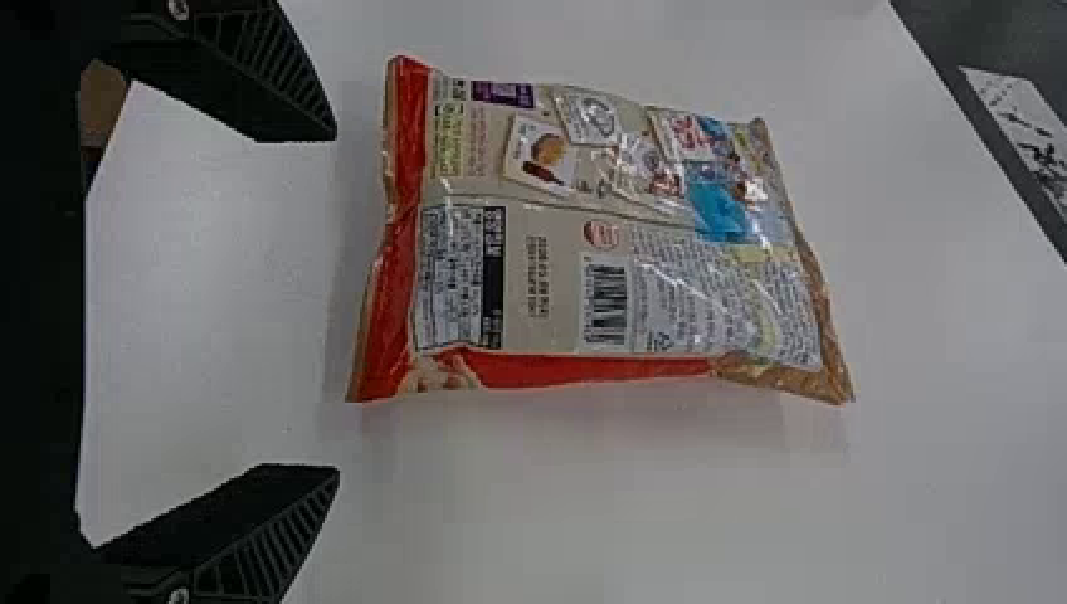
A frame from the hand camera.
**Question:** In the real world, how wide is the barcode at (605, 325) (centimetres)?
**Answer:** 1.7 centimetres

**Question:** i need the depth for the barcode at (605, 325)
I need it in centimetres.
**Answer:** 21.7 centimetres

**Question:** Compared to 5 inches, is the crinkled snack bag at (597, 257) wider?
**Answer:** yes

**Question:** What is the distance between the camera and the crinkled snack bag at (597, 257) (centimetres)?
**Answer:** 22.3 centimetres

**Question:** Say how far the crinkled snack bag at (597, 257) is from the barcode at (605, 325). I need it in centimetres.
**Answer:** 2.8 centimetres

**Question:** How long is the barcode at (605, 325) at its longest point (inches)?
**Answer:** 1.3 inches

